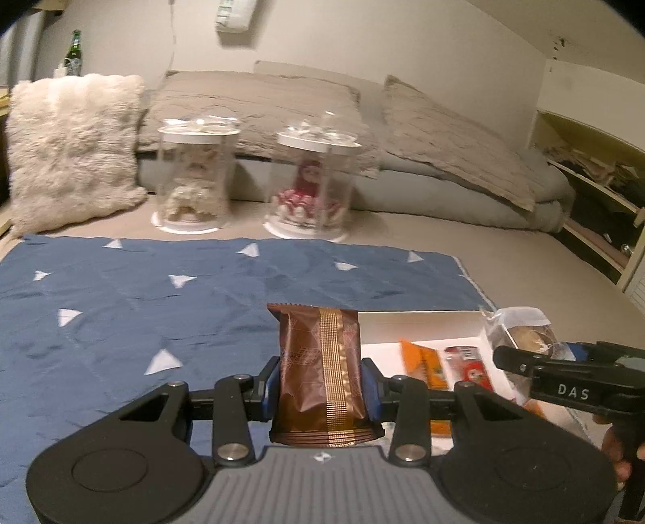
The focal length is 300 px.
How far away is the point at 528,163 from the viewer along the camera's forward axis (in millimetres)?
1088

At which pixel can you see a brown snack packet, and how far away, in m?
(319, 371), 0.133 m

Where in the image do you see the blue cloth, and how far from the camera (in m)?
[121, 306], 0.351 m

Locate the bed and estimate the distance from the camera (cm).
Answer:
(524, 258), 82.5 cm

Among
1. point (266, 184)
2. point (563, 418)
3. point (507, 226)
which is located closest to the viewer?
point (563, 418)

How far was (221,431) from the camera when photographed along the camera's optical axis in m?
0.068

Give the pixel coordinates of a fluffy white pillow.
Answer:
(69, 149)

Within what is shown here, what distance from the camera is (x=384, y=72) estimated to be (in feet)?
3.083

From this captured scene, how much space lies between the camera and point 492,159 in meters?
0.932

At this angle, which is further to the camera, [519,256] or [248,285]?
[519,256]

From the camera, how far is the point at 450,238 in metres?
0.826

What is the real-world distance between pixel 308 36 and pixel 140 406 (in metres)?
1.221

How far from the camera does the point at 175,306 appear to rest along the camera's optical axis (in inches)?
14.92

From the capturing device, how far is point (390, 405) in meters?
0.097

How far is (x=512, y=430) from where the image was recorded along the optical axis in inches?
2.36

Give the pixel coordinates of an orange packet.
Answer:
[423,360]

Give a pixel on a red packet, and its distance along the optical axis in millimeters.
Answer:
(470, 362), 344 millimeters

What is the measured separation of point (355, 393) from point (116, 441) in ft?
0.320

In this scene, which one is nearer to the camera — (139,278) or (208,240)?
(139,278)

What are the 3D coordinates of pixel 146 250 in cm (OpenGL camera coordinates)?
(-31.3, 7.8, -46.6)

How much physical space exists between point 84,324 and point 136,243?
0.717 ft

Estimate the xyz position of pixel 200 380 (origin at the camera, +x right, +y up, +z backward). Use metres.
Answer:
(-0.133, -0.095, -0.301)

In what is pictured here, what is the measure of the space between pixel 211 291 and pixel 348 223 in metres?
0.460
